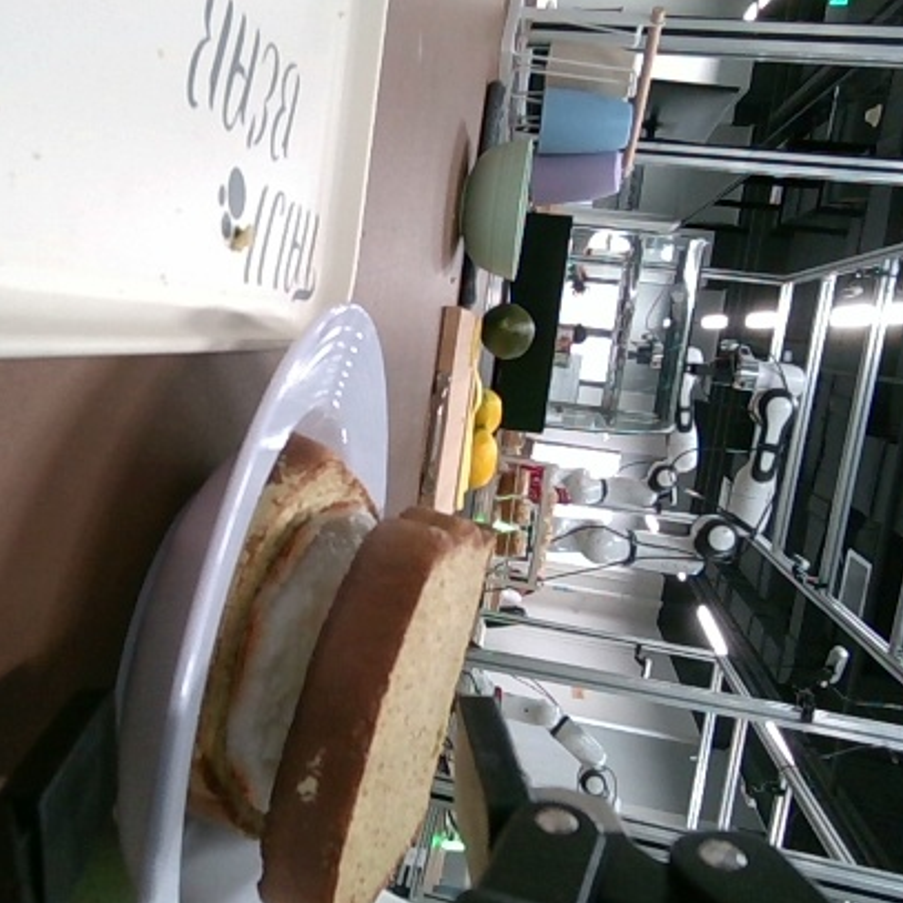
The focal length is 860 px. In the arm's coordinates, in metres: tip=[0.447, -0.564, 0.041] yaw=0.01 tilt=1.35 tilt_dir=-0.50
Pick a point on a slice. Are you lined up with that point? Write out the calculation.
Slice: at (373, 706)
Spot straight below the gripper: (153, 730)
Offset right in the image: about 0.030 m
Offset up in the image: about -0.018 m (measured parallel to the ground, though from here the point appears above the landing spot)
Image right, in the arm's axes = (cos(yaw), sin(yaw)) = (cos(0.01), sin(0.01)) = (1.000, 0.010)
Image up, in the arm's axes = (-sin(yaw), cos(yaw)) = (-0.010, 1.000)
Move = offset right * image right + offset up * image up = 0.030 * (1.000, 0.010) + (-0.018) * (-0.010, 1.000) = (0.030, -0.018) m
New position = tip + move = (0.447, -0.564) + (0.030, -0.018) = (0.477, -0.582) m
Distance to move = sqrt(0.030^2 + (-0.018)^2) = 0.035 m
Lined up (within 0.02 m)? 0.035 >= 0.02, so no
